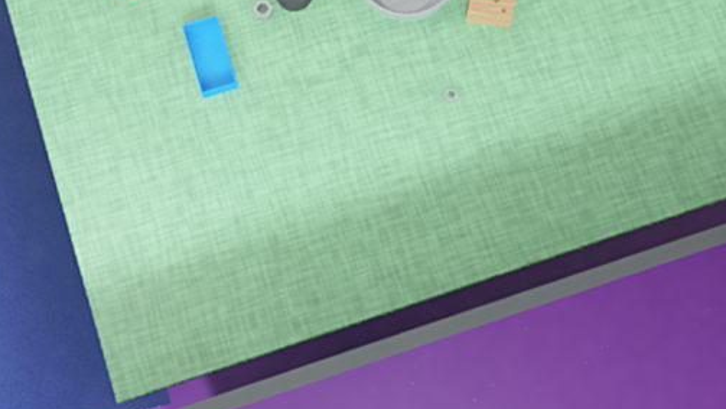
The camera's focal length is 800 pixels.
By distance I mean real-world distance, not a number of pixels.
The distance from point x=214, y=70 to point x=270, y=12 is 115mm.
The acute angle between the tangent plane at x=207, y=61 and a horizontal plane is 0 degrees.
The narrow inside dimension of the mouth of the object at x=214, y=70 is 47mm.
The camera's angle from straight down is 11 degrees.
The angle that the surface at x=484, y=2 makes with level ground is 0 degrees.
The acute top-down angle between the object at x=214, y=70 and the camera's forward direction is 21 degrees.
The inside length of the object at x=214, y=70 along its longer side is 102mm.
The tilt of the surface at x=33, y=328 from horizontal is 90 degrees.
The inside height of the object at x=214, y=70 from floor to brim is 17mm.
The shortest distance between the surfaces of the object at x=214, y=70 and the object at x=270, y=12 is 51mm.
